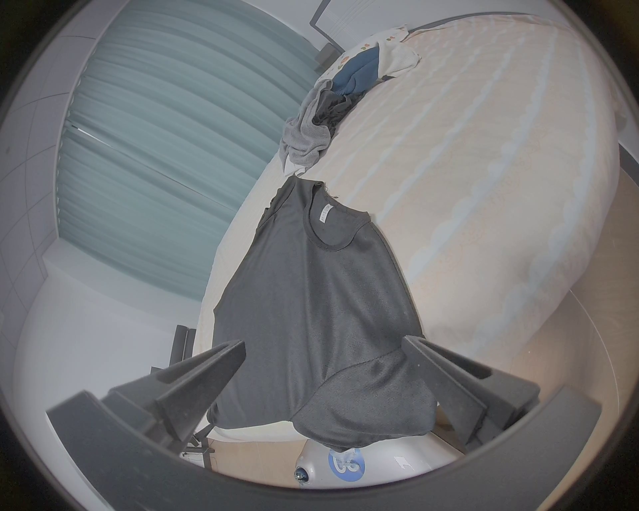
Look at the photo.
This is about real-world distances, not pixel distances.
distance the spot at pixel (251, 373) and the spot at pixel (163, 207)
77.1 inches
I'm trying to tell which is farther from the camera, the spot at pixel (359, 248) or the spot at pixel (292, 141).
the spot at pixel (292, 141)
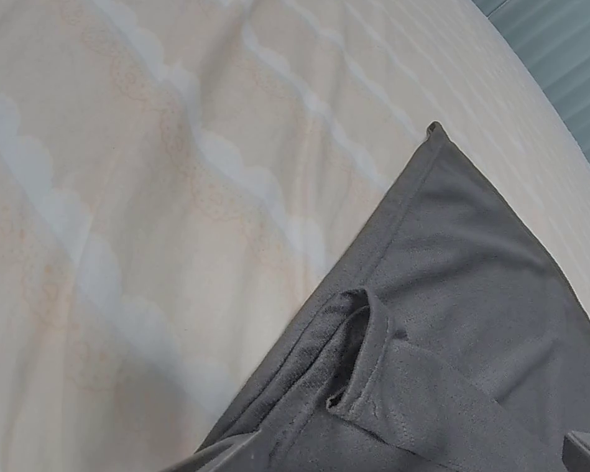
distance the spot at pixel (569, 252) and the spot at pixel (467, 358)
12.8 inches
I'm trying to tell which is farther from the camera, the spot at pixel (467, 358) or the spot at pixel (437, 243).
the spot at pixel (437, 243)
